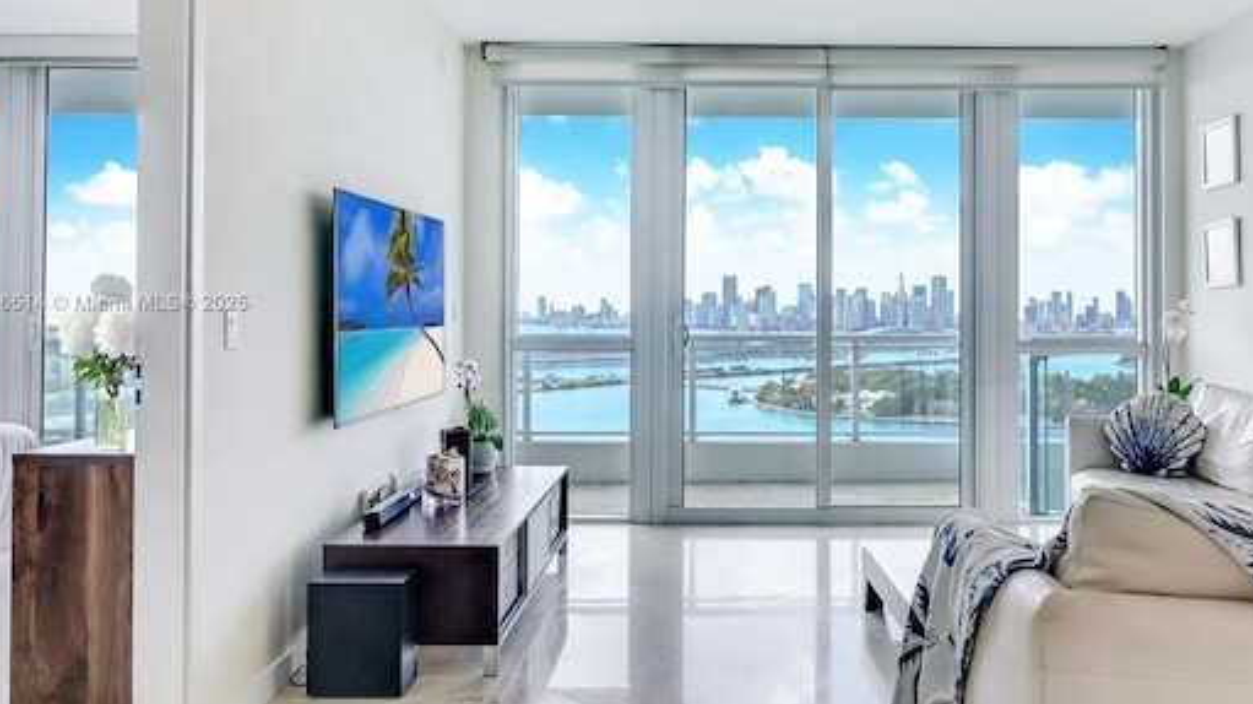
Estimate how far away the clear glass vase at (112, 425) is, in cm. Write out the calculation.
Edges: (127, 391), (126, 451)
Real size ≈ 16.8 cm
Size in pixels = √((127 − 126)² + (451 − 391)²) = 60 px
Focal length ≈ 910 px
Depth = focal length × real size ÷ size in pixels = 910 × 16.8 ÷ 60 = 254.8 cm
